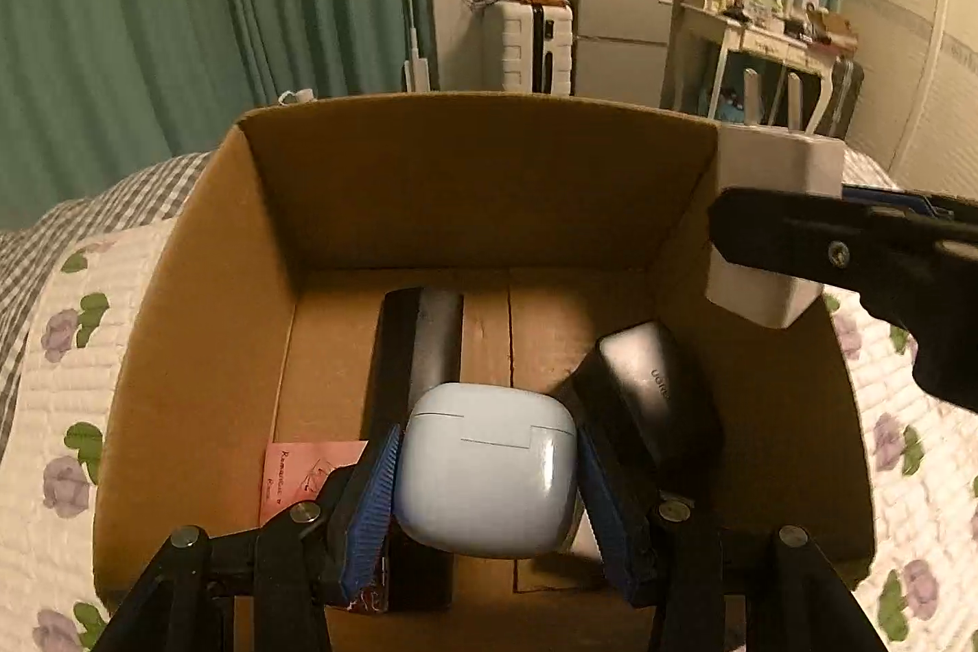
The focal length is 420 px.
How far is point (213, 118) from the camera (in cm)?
130.3
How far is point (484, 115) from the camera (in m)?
0.154
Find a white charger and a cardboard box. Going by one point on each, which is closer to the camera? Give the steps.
White charger: pixel (485, 475), depth: about 9.8 cm
Cardboard box: pixel (565, 218), depth: about 20.7 cm
Depths: 9.8 < 20.7
Answer: white charger
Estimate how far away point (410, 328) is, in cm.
20.4
